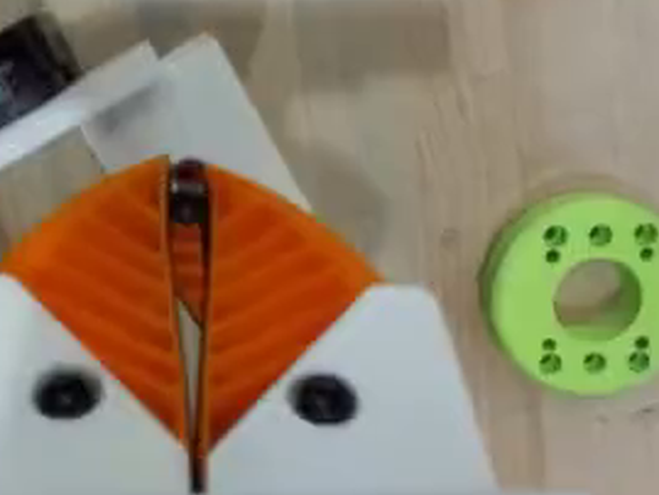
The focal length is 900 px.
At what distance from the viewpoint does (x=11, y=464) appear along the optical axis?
0.123 metres

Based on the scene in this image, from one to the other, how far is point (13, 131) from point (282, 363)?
0.088m

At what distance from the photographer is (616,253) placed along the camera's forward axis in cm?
42.0

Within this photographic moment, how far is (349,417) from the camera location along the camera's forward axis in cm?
14.3

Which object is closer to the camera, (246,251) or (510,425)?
(246,251)

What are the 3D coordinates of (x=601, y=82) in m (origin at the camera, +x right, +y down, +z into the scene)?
(0.119, -0.075, 0.421)

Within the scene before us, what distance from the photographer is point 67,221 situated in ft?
0.555

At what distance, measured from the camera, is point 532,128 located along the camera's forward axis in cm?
42.1

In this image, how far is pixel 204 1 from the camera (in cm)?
38.2

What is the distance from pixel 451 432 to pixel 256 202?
62 mm

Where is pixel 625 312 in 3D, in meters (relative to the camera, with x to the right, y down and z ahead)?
(0.130, 0.028, 0.437)

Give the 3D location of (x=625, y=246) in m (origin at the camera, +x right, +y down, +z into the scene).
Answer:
(0.126, -0.002, 0.420)

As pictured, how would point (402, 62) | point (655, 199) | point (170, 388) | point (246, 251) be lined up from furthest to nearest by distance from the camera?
point (655, 199)
point (402, 62)
point (246, 251)
point (170, 388)

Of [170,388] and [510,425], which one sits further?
[510,425]

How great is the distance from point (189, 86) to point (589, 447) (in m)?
0.327

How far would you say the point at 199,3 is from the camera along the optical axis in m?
0.382

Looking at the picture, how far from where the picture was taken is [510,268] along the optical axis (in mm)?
414

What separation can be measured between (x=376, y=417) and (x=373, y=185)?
27.9 centimetres

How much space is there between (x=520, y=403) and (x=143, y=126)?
0.297 metres

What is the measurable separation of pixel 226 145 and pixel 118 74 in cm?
3.3

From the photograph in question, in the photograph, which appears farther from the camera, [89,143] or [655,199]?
[655,199]

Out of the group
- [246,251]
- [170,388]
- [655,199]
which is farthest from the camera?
[655,199]

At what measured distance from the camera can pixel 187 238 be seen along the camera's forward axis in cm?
17.8
